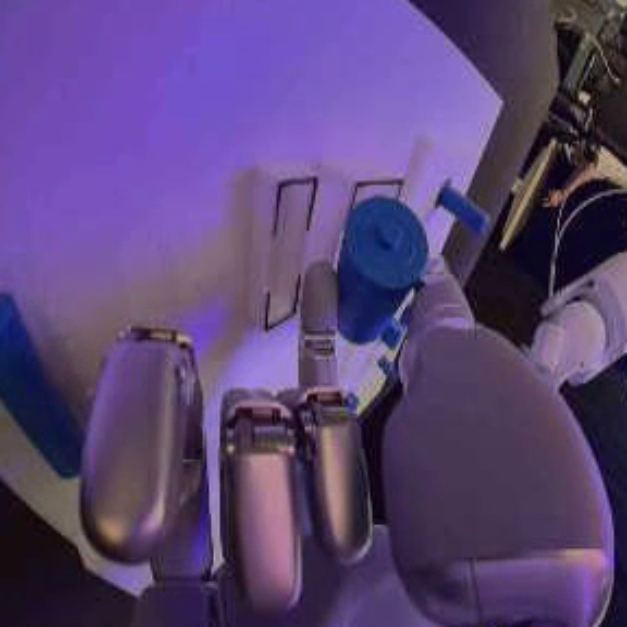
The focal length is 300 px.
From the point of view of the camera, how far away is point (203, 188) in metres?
0.089

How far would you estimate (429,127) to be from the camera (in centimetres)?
16.4

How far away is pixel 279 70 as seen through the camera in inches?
3.36

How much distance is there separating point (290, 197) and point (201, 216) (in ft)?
0.100

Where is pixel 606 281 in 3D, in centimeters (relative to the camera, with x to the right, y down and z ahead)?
(39.2, -5.1, 27.0)

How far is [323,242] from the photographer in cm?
12.7

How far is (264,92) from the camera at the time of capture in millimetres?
86

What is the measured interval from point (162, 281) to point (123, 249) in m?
0.017

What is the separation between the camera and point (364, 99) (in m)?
0.117

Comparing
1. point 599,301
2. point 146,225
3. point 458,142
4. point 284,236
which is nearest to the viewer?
point 146,225

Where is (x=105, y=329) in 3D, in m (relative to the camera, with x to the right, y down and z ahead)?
(-0.067, 0.002, 0.083)

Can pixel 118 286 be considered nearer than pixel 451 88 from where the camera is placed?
Yes

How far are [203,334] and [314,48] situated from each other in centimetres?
9.5

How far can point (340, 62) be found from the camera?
0.099 metres

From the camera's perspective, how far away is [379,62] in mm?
110

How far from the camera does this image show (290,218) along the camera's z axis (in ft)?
0.350

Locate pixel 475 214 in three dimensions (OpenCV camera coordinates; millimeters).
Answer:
(120, -64, 198)

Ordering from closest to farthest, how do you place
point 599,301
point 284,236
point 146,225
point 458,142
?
point 146,225, point 284,236, point 458,142, point 599,301

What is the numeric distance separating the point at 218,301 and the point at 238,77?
66mm

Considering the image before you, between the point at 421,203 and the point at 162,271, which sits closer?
the point at 162,271

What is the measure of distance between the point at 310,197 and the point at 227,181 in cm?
3.0

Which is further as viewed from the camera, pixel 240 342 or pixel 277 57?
pixel 240 342

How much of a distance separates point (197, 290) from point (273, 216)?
35 mm
